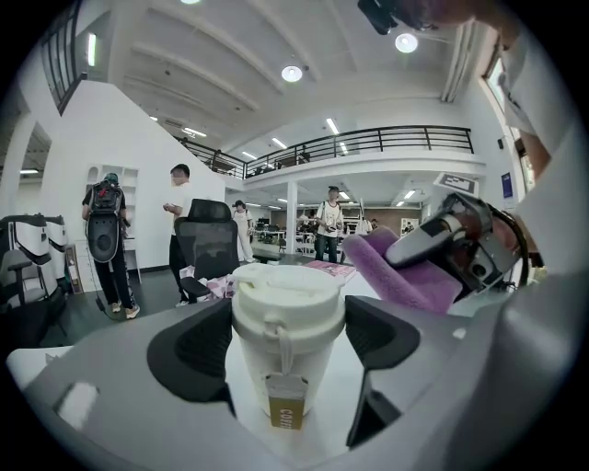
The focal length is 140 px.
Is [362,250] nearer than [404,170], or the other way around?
[362,250]

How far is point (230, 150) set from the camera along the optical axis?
634.5 centimetres

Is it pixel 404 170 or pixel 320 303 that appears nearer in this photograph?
pixel 320 303

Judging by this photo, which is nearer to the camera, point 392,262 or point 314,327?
point 314,327

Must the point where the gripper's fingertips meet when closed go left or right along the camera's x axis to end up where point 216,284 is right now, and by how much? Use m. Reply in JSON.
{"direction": "left", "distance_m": 0.488}

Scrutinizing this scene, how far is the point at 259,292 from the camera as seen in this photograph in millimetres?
71

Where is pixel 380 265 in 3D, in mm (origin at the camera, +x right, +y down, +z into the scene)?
(87, 31, 119)

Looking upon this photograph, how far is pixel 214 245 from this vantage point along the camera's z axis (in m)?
0.964

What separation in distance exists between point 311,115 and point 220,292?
6146mm

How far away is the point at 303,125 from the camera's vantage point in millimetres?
5173

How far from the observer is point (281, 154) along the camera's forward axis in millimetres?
5141

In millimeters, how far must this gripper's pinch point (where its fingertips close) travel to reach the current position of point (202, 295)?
583

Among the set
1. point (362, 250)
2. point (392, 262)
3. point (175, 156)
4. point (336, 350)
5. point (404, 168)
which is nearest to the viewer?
point (392, 262)

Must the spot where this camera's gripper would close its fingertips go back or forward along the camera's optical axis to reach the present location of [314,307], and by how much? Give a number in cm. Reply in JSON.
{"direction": "back", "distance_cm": 4.7}

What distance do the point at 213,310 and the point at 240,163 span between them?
671.4 centimetres

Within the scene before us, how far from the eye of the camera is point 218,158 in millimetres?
4695

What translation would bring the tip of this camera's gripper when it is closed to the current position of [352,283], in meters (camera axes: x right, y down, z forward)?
(0.250, 0.157, 0.420)

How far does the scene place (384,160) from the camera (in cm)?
270.5

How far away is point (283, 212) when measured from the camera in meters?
7.199

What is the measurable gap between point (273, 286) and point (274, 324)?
2.1 cm

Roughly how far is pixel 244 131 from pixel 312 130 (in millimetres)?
3177

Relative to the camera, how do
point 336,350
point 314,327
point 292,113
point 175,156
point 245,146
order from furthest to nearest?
point 245,146 > point 292,113 > point 175,156 > point 336,350 > point 314,327

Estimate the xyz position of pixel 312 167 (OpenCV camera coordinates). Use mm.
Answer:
(615, -1868, 3706)

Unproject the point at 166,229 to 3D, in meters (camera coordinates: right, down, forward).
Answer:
(-2.502, -0.078, 2.236)

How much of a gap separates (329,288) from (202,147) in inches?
226.42

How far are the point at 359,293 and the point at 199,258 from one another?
950 mm

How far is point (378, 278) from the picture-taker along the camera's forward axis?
0.114 metres
